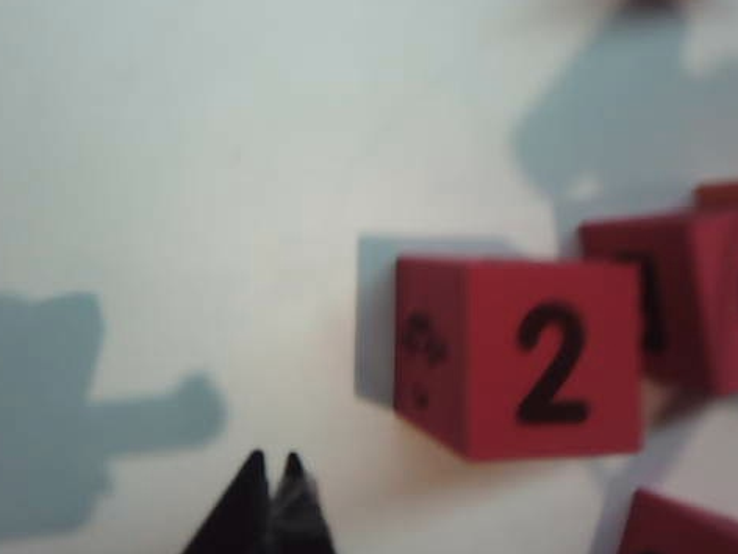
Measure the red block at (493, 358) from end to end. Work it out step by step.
Real size ≈ 6.8 cm
Endpoints: (396, 357), (639, 361)
Size in the image = √((639 - 396)² + (361 - 357)²) = 243 px
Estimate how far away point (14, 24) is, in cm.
20.0
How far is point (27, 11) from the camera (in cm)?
20.1
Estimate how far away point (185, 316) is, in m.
0.206
